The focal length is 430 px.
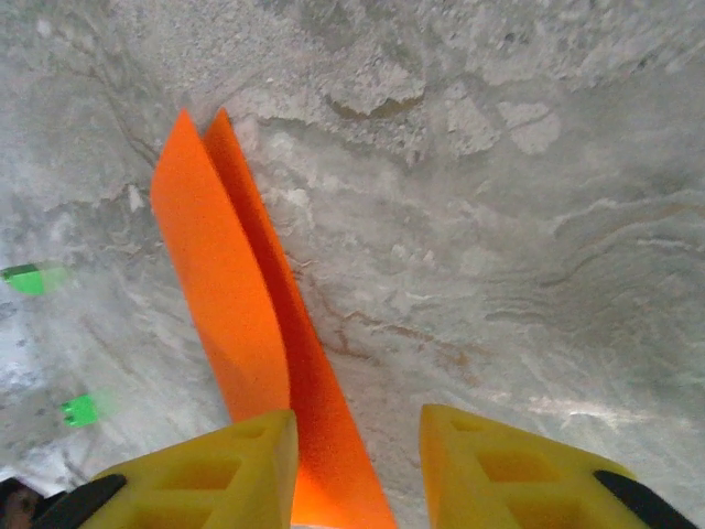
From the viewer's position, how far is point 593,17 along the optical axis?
92 mm

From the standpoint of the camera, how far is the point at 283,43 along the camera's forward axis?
0.158 meters

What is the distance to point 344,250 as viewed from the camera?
0.159 meters

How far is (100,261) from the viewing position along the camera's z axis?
1.170ft

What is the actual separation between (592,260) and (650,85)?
0.039 m

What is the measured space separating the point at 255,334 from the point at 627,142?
166 mm

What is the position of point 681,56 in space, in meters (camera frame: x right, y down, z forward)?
(0.064, -0.041, 0.084)

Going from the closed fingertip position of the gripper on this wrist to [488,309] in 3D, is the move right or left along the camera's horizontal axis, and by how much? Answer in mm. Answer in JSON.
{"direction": "right", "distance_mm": 38}

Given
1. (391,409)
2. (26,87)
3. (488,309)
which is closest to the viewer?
(488,309)

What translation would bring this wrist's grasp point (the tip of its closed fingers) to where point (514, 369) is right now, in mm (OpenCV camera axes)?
(45, -6, 29)

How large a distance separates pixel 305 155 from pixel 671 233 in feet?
0.384

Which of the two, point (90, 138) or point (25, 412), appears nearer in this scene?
point (90, 138)

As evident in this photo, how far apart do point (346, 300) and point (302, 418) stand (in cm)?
7.2

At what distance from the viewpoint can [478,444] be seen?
0.073 meters

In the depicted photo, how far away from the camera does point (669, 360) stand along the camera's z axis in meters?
0.096

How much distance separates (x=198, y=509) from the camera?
0.191 ft

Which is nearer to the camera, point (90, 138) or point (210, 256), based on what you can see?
point (210, 256)

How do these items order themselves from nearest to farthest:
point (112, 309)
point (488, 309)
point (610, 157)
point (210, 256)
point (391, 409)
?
point (610, 157), point (488, 309), point (391, 409), point (210, 256), point (112, 309)

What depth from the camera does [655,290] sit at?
9.5 cm

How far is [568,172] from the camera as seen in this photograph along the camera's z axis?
0.102 metres

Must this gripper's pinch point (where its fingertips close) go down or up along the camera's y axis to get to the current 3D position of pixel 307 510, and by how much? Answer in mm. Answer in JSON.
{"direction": "down", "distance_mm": 88}

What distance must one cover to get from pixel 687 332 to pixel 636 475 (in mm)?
40

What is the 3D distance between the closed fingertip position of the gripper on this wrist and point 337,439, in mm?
100

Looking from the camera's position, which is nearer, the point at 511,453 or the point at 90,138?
the point at 511,453

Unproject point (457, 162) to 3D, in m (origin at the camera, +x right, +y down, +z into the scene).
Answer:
(0.029, -0.029, 0.121)

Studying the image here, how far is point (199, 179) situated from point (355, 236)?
102 mm

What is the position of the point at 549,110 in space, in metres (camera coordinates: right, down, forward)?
(0.047, -0.037, 0.102)
